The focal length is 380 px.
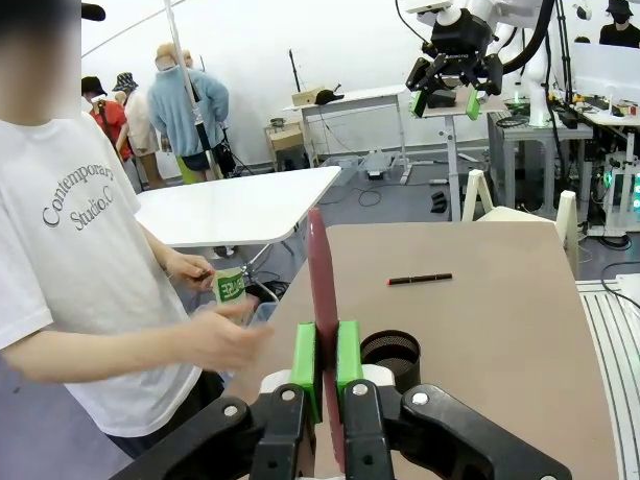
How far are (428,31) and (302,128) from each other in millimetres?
1780

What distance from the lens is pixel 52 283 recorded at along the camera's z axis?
0.45 m

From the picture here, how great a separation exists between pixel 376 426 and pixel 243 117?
5.06 m

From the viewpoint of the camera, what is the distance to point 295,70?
4.17m

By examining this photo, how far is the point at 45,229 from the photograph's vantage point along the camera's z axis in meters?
0.44

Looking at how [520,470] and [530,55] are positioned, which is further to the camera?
[530,55]

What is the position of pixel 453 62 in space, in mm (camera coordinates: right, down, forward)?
(199, -268, 500)

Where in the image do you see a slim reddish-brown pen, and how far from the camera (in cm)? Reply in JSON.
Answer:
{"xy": [322, 269], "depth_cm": 13.6}

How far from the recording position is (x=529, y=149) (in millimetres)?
2596

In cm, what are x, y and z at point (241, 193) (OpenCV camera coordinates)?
(-31.2, -18.6, 147.9)

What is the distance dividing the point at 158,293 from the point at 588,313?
921 mm

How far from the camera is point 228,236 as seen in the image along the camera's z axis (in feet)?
3.77

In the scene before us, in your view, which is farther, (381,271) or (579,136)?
(579,136)

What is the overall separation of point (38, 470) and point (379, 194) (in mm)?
3370

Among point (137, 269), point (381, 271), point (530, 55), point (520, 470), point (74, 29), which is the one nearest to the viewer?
point (520, 470)

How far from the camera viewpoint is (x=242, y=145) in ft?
16.35

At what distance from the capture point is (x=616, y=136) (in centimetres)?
196.4

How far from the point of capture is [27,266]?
405 millimetres
